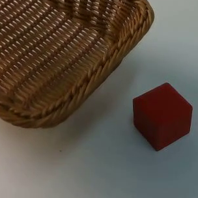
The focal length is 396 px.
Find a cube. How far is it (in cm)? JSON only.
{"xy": [162, 116], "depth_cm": 43.9}
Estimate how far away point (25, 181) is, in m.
0.44
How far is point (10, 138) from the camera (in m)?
0.48
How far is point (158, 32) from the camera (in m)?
0.62
